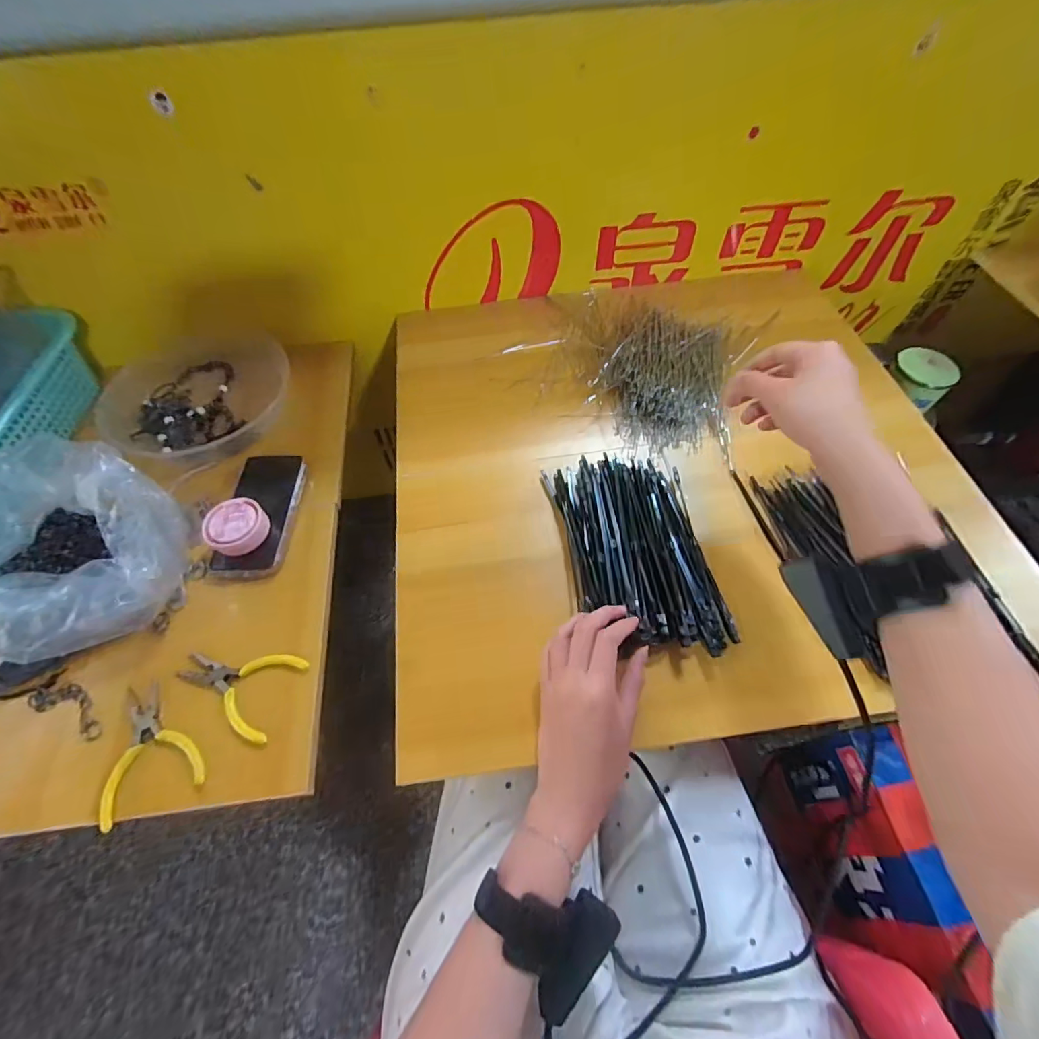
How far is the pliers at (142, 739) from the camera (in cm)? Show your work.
Edge pixels: (155, 688), (102, 834)
True size across the line of sight ≈ 13.6 cm
Size in the image = √((155 - 102)² + (834 - 688)²) = 155 px
Focal length ≈ 490 px
Depth = focal length × true size / size in the image = 490 × 13.6 / 155 = 43.0 cm
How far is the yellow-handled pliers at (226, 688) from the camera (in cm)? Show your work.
Edge pixels: (180, 672), (306, 672)
True size across the line of sight ≈ 11.7 cm
Size in the image = 306 - 180 = 126 px
Depth = focal length × true size / size in the image = 490 × 11.7 / 126 = 45.5 cm
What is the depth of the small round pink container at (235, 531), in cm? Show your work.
Edge pixels: (201, 527), (270, 527)
True size across the line of sight ≈ 7.3 cm
Size in the image = 270 - 201 = 69 px
Depth = focal length × true size / size in the image = 490 × 7.3 / 69 = 51.8 cm
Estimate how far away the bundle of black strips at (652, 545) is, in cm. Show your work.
Edge pixels: (606, 456), (681, 648)
True size across the line of sight ≈ 19.2 cm
Size in the image = √((681 - 606)² + (648 - 456)²) = 206 px
Depth = focal length × true size / size in the image = 490 × 19.2 / 206 = 45.7 cm
